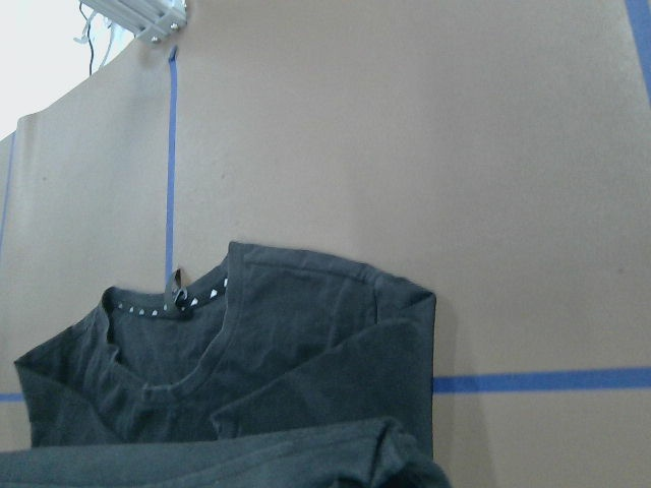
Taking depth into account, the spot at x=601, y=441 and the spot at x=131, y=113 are 52.6 centimetres apart.
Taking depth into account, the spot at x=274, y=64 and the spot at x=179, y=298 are 22.1 centimetres apart.
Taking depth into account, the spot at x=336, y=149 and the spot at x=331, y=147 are 0.6 centimetres apart.
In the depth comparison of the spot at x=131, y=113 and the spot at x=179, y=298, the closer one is the spot at x=179, y=298.
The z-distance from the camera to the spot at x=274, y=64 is 41.2 centimetres.
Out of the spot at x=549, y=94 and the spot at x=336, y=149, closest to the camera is the spot at x=549, y=94.
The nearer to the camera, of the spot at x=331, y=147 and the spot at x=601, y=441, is the spot at x=601, y=441.
